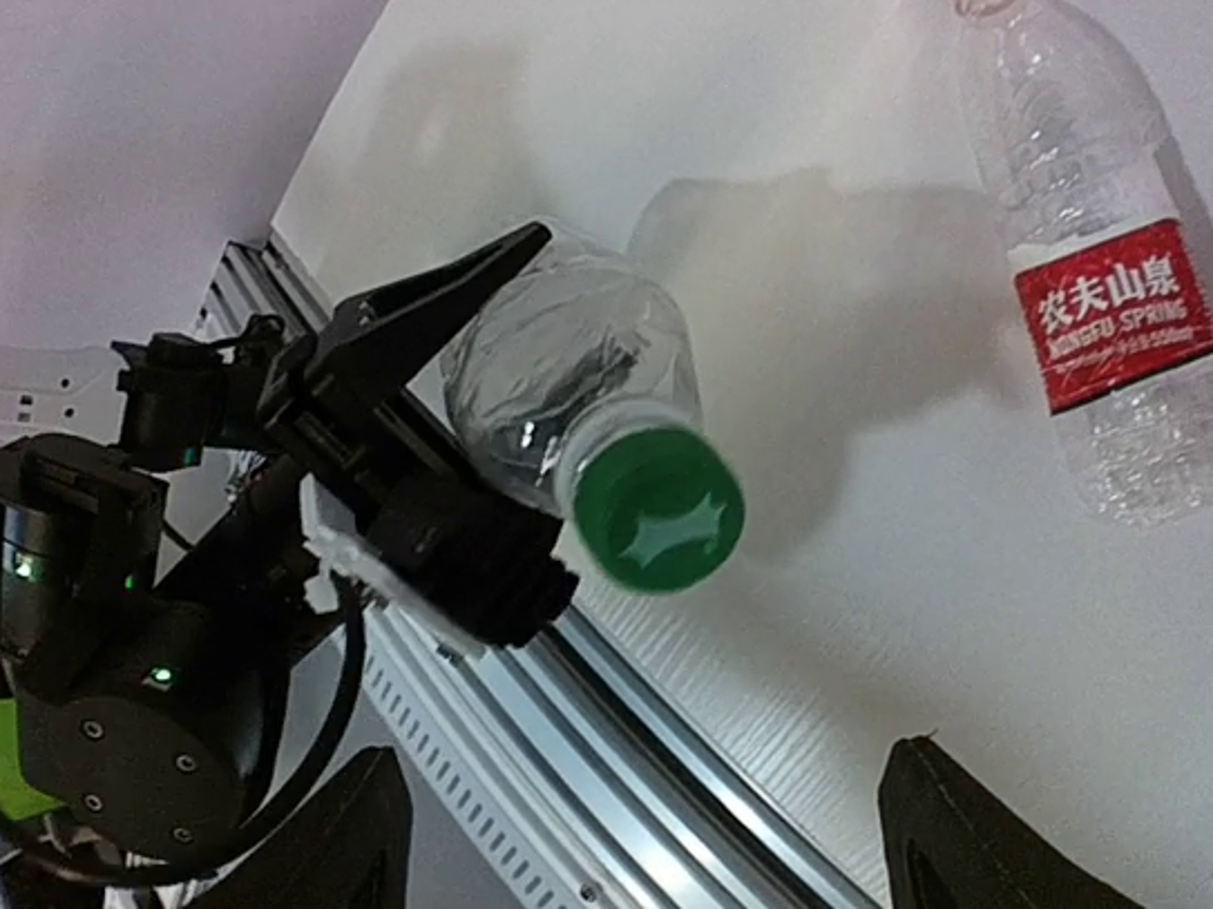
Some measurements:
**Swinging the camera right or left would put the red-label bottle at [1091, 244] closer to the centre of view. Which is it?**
right

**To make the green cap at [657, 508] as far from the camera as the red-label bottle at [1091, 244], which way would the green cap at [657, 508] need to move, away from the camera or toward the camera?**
away from the camera

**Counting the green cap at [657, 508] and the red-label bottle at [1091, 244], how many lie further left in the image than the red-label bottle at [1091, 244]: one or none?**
one

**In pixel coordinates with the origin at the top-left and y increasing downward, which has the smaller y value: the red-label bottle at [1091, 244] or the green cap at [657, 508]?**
the red-label bottle

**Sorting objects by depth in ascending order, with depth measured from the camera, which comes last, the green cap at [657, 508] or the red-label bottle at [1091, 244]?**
the red-label bottle

